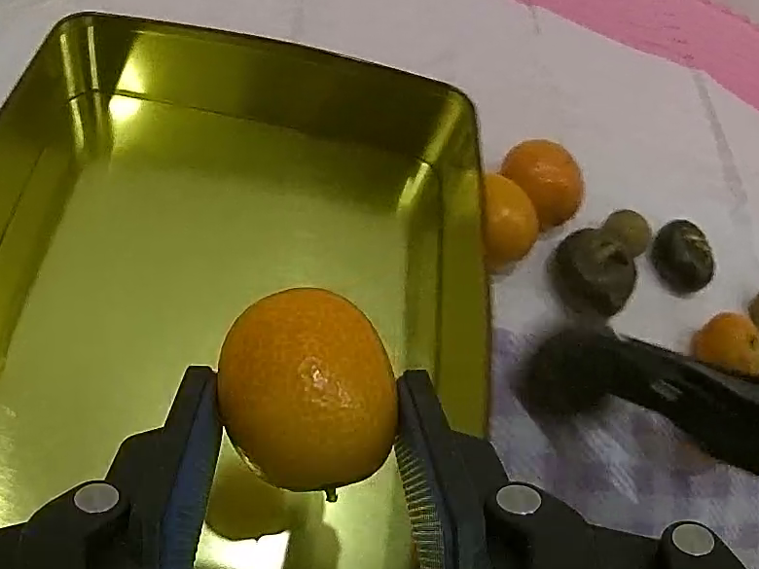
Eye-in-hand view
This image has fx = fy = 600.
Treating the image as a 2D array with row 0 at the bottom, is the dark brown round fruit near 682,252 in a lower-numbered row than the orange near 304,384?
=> no
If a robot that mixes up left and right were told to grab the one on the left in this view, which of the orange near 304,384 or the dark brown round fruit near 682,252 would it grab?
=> the dark brown round fruit
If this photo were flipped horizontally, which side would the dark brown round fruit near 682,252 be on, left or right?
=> left
